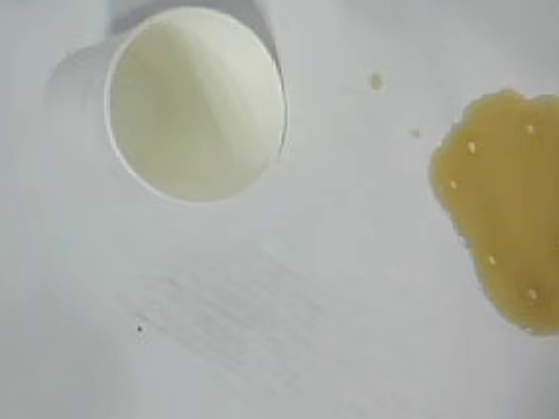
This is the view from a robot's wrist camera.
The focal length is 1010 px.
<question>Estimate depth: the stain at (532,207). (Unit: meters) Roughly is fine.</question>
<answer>Roughly 0.30 m from the viewpoint.</answer>
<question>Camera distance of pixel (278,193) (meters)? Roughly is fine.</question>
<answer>It's 0.38 m away.</answer>
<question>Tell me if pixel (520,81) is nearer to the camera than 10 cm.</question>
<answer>No</answer>
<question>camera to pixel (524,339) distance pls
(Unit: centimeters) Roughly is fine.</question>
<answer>I'd estimate 31 cm.</answer>
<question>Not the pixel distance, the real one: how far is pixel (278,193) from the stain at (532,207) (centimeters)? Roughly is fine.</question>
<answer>About 11 cm apart.</answer>
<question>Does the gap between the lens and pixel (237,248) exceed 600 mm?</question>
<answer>No</answer>
